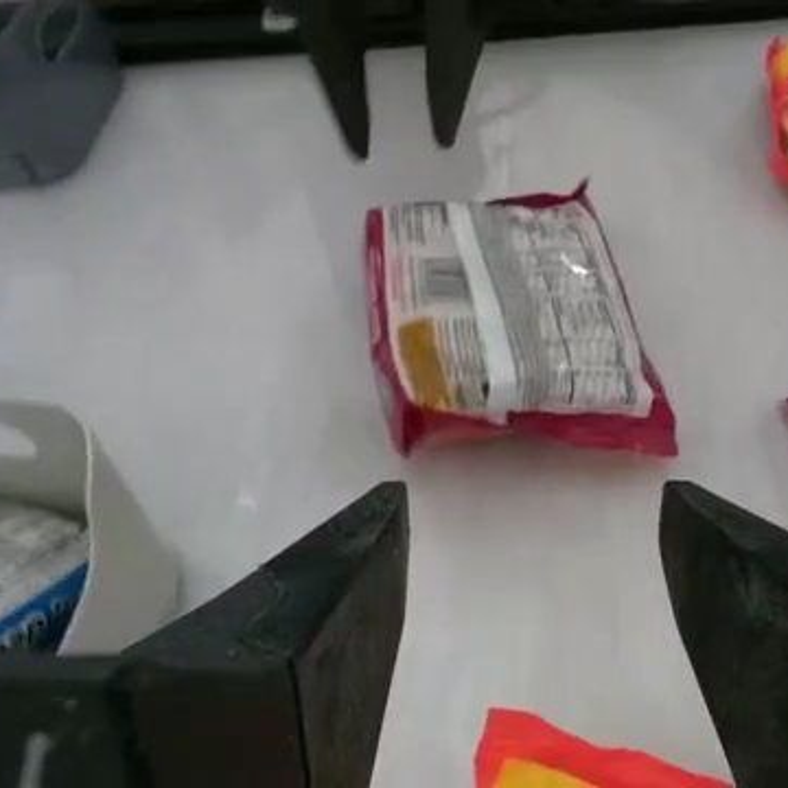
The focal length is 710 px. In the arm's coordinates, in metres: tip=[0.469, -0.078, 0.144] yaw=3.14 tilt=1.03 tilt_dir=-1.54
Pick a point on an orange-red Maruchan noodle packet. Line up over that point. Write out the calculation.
Orange-red Maruchan noodle packet: at (592, 754)
Spot straight below the gripper: (536, 724)
Error right in the picture ≈ 0.015 m
Error up in the picture ≈ -0.007 m
Picture right, in the arm's axes = (cos(yaw), sin(yaw)) = (cos(3.14), sin(3.14)) = (-1.000, 0.002)
Picture up, in the arm's axes = (-sin(yaw), cos(yaw)) = (-0.002, -1.000)
Move = error right * picture right + error up * picture up = 0.015 * (-1.000, 0.002) + (-0.007) * (-0.002, -1.000) = (-0.015, 0.007) m
Target = tip + move = (0.469, -0.078) + (-0.015, 0.007) = (0.454, -0.071) m
Length of the move = sqrt((-0.015)^2 + 0.007^2) = 0.017 m
Already lined up (within 0.02 m)? 0.017 < 0.02, so yes
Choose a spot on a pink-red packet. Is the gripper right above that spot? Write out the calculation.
Pink-red packet: at (511, 318)
Spot straight below the gripper: (536, 724)
Error right in the picture ≈ -0.002 m
Error up in the picture ≈ 0.138 m
Picture right, in the arm's axes = (cos(yaw), sin(yaw)) = (cos(3.14), sin(3.14)) = (-1.000, 0.002)
Picture up, in the arm's axes = (-sin(yaw), cos(yaw)) = (-0.002, -1.000)
Move = error right * picture right + error up * picture up = -0.002 * (-1.000, 0.002) + 0.138 * (-0.002, -1.000) = (0.002, -0.138) m
Target = tip + move = (0.469, -0.078) + (0.002, -0.138) = (0.471, -0.216) m
Length of the move = sqrt(0.002^2 + (-0.138)^2) = 0.138 m
Lined up (within 0.02 m)? 0.138 >= 0.02, so no
